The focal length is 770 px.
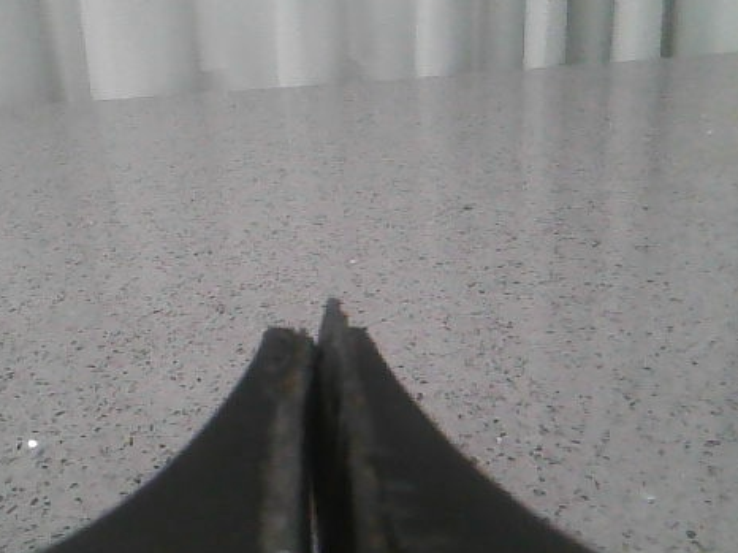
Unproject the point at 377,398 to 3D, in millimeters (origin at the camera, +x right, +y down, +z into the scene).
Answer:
(1, 15, 96)

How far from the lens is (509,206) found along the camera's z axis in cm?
42.8

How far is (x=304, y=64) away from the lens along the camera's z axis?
2.353 feet

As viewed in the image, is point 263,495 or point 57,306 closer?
point 263,495

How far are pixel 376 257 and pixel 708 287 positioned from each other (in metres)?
0.144

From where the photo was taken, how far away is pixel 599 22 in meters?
0.748

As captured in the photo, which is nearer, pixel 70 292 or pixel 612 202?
pixel 70 292

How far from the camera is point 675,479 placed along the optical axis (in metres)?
0.237

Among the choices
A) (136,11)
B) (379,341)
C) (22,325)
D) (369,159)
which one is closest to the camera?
(379,341)

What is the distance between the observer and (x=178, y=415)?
0.887ft

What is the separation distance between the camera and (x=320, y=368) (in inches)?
4.51

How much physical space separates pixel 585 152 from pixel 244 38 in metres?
0.358

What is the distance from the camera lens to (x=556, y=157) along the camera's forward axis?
0.499 m

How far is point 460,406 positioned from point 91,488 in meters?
0.121

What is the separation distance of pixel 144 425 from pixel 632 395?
6.49 inches

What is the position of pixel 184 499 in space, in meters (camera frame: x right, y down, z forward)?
(-0.017, 0.020, 0.072)

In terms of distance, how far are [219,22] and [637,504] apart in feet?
1.974

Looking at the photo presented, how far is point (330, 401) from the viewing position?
104mm

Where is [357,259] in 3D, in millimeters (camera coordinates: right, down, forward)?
(-6, -8, 377)

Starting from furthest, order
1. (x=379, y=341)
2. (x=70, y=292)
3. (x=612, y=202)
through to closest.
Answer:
(x=612, y=202)
(x=70, y=292)
(x=379, y=341)

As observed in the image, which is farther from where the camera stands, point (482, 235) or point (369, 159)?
point (369, 159)

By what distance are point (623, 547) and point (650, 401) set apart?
6.7 centimetres

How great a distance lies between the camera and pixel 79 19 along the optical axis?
2.262 feet
